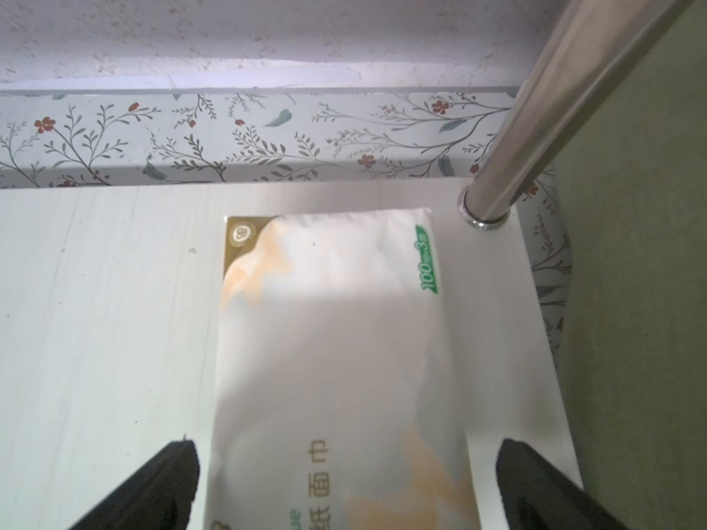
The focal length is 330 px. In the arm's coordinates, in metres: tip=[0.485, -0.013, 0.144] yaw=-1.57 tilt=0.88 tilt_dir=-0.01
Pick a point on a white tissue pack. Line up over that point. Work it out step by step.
White tissue pack: pixel (339, 485)
Spot straight below the gripper: (348, 461)
Offset right in the image ≈ -0.003 m
Offset up in the image ≈ -0.006 m
Image right, in the arm's axes = (cos(yaw), sin(yaw)) = (cos(-1.57), sin(-1.57)) = (0.001, -1.000)
Image up, in the arm's axes = (-sin(yaw), cos(yaw)) = (1.000, 0.001)
Move = offset right × image right + offset up × image up = -0.003 × (0.001, -1.000) + (-0.006) × (1.000, 0.001) = (-0.006, 0.003) m
Target = tip + move = (0.485, -0.013) + (-0.006, 0.003) = (0.479, -0.010) m
Length of the move = √((-0.006)² + 0.003²) = 0.007 m
Lined up to begin with (within 0.02 m)? 0.007 < 0.02, so yes
